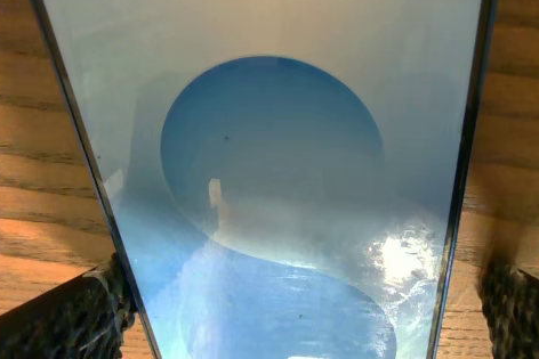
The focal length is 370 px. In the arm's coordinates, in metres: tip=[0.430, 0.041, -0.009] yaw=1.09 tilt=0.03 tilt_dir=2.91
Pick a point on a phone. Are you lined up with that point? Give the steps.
Phone: pixel (270, 68)
Going straight down, the gripper lands at: (311, 285)
Gap right in the picture ≈ -0.007 m
Gap up in the picture ≈ 0.057 m
Picture right, in the arm's axes = (cos(yaw), sin(yaw)) = (cos(1.09), sin(1.09)) = (0.462, 0.887)
Picture up, in the arm's axes = (-sin(yaw), cos(yaw)) = (-0.887, 0.462)
Move = gap right × picture right + gap up × picture up = -0.007 × (0.462, 0.887) + 0.057 × (-0.887, 0.462) = (-0.054, 0.020) m
New position = tip + move = (0.430, 0.041) + (-0.054, 0.020) = (0.376, 0.061) m
Distance to move = √((-0.054)² + 0.020²) = 0.058 m
Lined up (within 0.02 m)? 0.058 ≥ 0.02, so no
